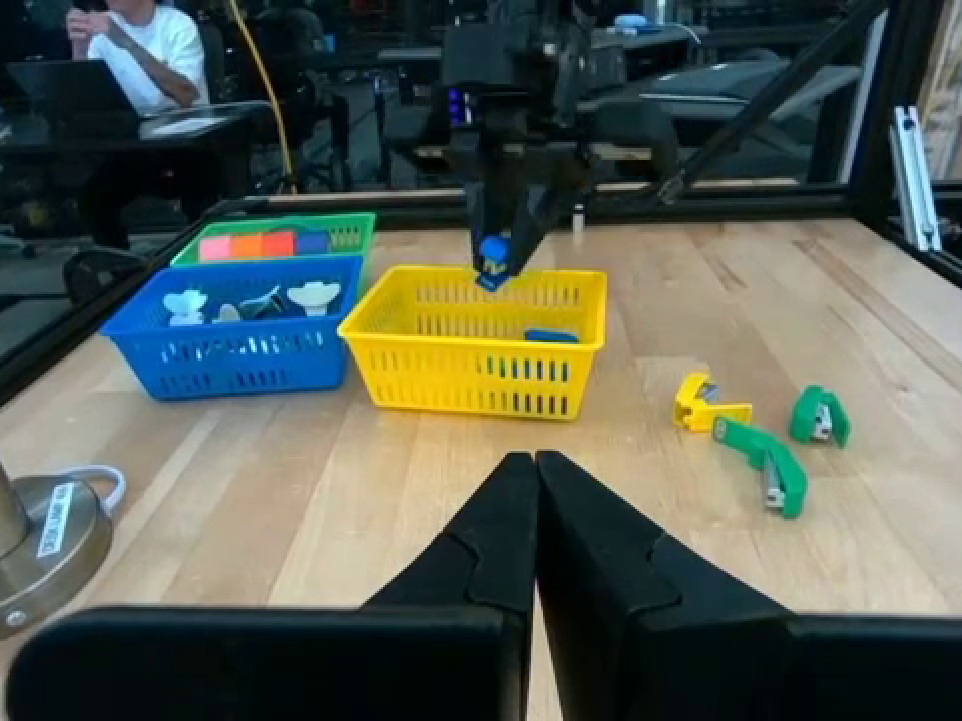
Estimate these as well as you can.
width of the blue basket located at (283,353)?
1: 0.252 metres
2: 0.138 metres
3: 0.076 metres
4: 0.041 metres
2
What is the true 3D distance from the blue basket located at (283,353) to the green basket located at (349,229)?
1: 0.137 metres
2: 0.211 metres
2
How far away does the green basket located at (349,229) sit from the point where this was shot?
1: 0.584 metres
2: 5.009 metres
3: 1.195 metres
4: 2.447 metres
1
